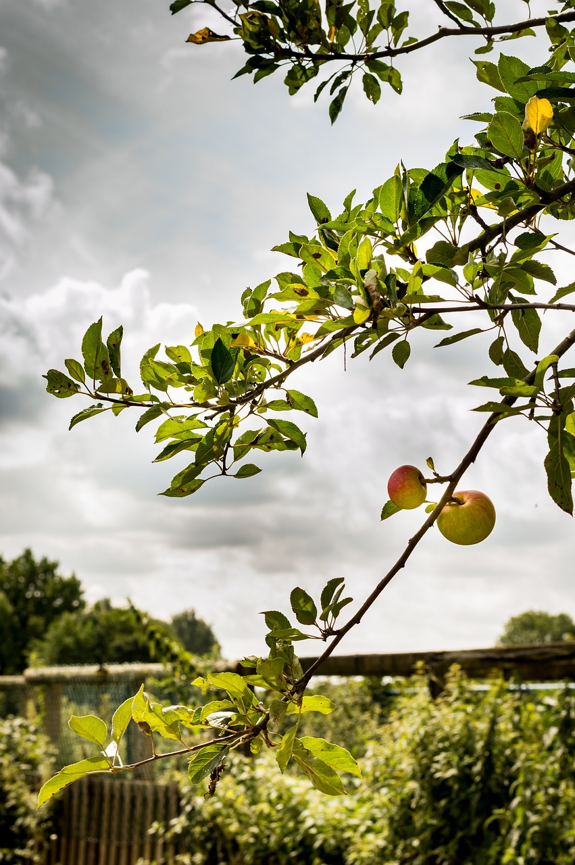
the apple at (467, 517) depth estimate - 1.34 m.
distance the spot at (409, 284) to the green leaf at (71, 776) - 0.65 m.
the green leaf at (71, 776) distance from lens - 1.26 m.
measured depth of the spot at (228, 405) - 1.35 m.
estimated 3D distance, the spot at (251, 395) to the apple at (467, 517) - 0.29 m.
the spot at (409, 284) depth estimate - 1.23 m.
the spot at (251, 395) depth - 1.36 m.
